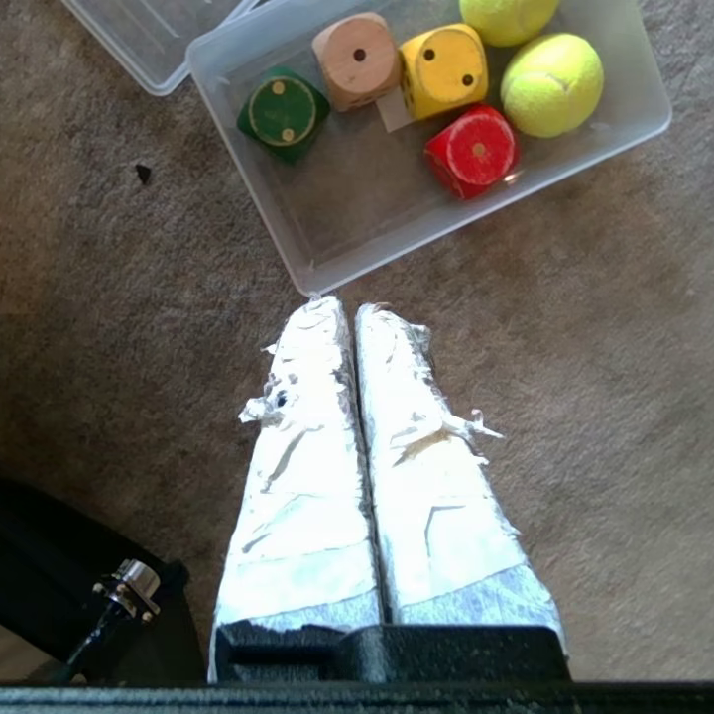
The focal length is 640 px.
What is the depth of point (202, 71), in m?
0.406
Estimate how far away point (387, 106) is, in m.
0.470
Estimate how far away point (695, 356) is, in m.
0.519
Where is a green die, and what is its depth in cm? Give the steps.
Location: (283, 110)
Endpoints: (262, 144), (309, 82)
Size in pixels = √((309 − 262)² + (144 − 82)²) = 78 px
Actual size ≈ 5.1 cm
Distance = focal length × actual size ÷ size in pixels = 640 × 5.1 ÷ 78 = 41.8 cm
